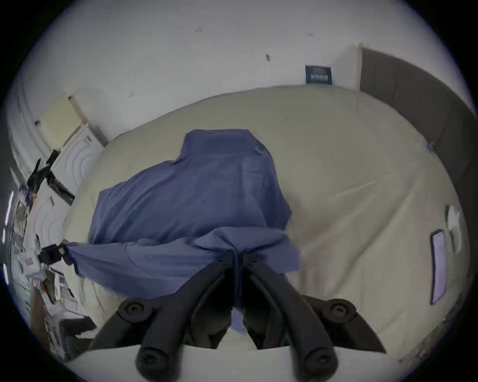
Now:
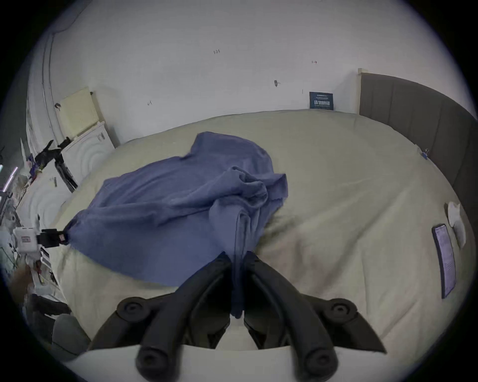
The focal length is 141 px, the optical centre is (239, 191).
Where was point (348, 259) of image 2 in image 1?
[347, 275]
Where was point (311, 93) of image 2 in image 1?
[306, 67]
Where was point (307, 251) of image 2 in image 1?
[311, 270]
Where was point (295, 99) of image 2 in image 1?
[290, 73]
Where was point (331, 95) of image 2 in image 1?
[329, 69]
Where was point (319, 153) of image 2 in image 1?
[324, 149]
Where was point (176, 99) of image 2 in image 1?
[159, 86]
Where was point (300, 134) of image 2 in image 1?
[301, 122]
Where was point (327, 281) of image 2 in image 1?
[327, 295]
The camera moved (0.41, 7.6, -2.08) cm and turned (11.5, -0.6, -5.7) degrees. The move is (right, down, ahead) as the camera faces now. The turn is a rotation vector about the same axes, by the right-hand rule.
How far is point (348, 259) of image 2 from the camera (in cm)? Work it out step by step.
In image 1: (347, 275)
Lens distortion: too large to triangulate
Depth ≈ 13.2 cm
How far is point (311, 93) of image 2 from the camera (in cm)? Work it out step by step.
In image 1: (306, 67)
Lens distortion: too large to triangulate
Depth ≈ 70.6 cm
